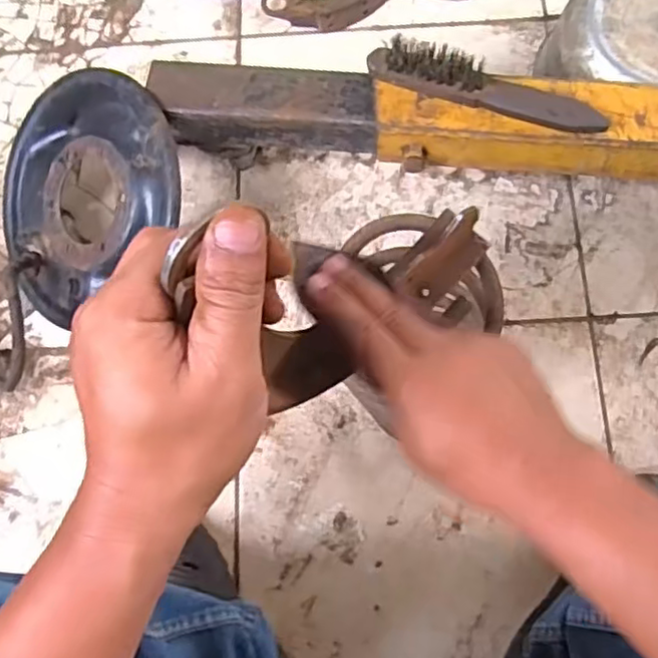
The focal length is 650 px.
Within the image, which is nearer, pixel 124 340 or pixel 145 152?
pixel 124 340

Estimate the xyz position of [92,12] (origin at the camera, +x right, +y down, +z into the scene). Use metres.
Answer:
(-0.313, -0.421, 0.868)

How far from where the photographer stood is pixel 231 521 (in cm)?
71.0

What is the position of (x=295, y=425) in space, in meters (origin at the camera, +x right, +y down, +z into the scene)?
(-0.035, 0.104, 0.732)

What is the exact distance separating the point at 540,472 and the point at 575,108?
1.346 feet

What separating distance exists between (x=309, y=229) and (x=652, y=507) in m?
0.561

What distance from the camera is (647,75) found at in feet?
2.094

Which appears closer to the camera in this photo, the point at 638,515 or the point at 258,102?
the point at 638,515

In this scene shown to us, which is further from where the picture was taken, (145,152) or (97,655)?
(145,152)

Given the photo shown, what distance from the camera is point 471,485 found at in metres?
0.307

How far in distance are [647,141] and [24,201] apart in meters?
0.669

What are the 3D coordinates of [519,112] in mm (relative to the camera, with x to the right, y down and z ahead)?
(180, -205, 594)

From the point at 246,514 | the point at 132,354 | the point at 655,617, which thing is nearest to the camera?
the point at 132,354

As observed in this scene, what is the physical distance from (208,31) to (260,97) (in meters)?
0.285

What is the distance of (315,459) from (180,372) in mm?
521

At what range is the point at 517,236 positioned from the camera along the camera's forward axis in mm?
752

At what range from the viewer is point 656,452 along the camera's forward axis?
68.5cm

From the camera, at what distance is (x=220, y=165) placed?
80.9 centimetres

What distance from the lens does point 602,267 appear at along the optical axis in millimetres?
732

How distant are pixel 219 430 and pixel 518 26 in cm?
76.7

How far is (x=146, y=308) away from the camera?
223mm

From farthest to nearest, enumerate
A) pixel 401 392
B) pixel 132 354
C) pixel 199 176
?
pixel 199 176, pixel 401 392, pixel 132 354

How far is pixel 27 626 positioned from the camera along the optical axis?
23.2cm
